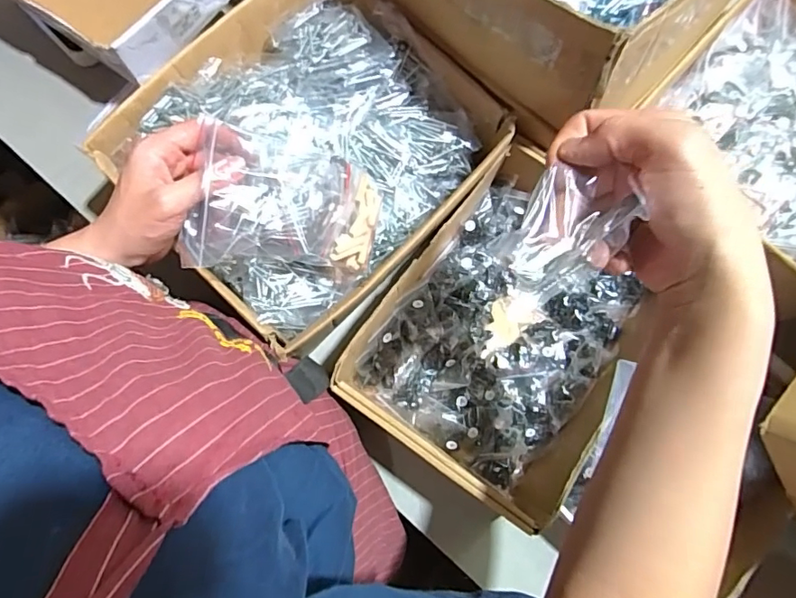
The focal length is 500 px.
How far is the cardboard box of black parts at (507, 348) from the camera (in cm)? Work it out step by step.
Endpoints: (639, 203), (445, 474)
Real size ≈ 31.8 cm
Apparent size = √((639 − 445)² + (474 − 203)²) = 333 px
Distance = focal length × real size ÷ apparent size = 500 × 31.8 ÷ 333 = 47.7 cm
